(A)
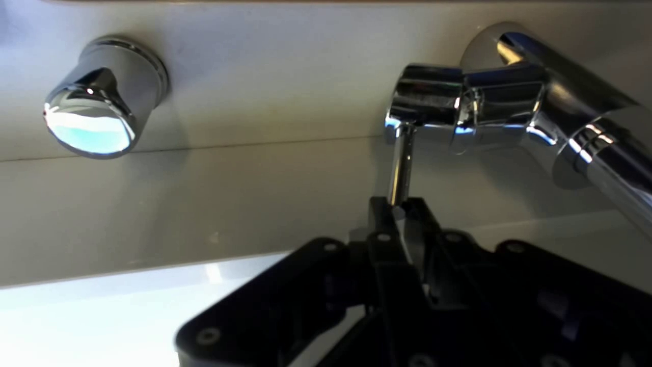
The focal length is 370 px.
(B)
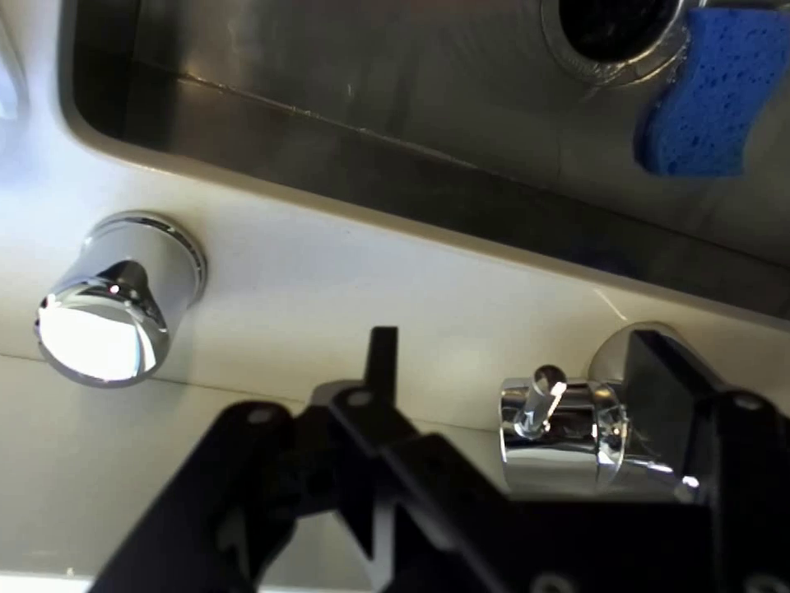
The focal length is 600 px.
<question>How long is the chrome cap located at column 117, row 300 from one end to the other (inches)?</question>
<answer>2.7</answer>
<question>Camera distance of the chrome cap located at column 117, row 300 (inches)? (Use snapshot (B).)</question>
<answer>7.5</answer>
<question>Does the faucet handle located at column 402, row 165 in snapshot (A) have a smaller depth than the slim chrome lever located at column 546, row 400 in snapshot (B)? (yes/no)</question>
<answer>yes</answer>
